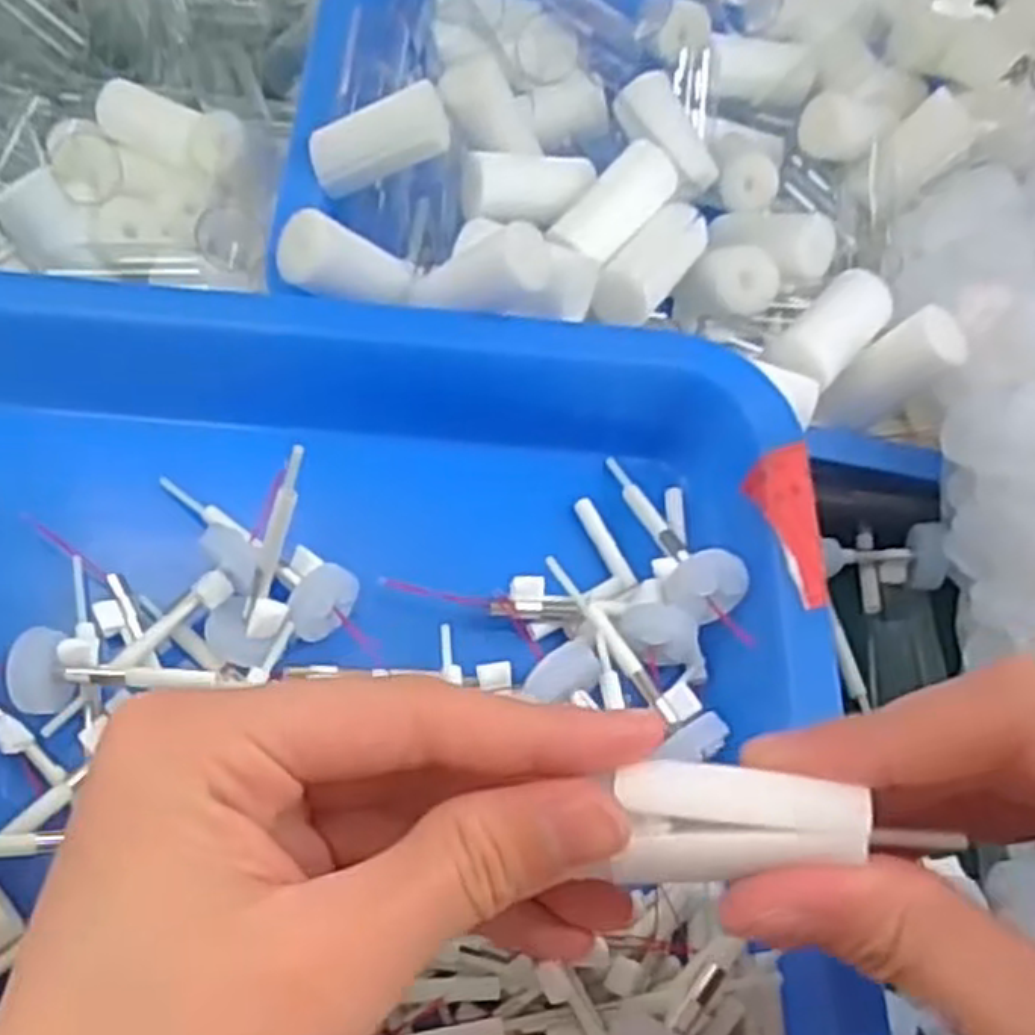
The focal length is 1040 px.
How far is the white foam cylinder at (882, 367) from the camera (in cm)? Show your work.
Edge pixels: (818, 423), (958, 322)
True span ≈ 5.1 cm
Span in pixels = √((958 − 818)² + (423 − 322)²) = 173 px
Distance from the camera = focal length × true span ÷ span in pixels = 1040 × 5.1 ÷ 173 = 30.7 cm
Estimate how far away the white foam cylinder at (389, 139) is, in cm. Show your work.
Edge pixels: (312, 169), (445, 110)
True span ≈ 4.4 cm
Span in pixels = √((445 − 312)² + (169 − 110)²) = 145 px
Distance from the camera = focal length × true span ÷ span in pixels = 1040 × 4.4 ÷ 145 = 31.6 cm
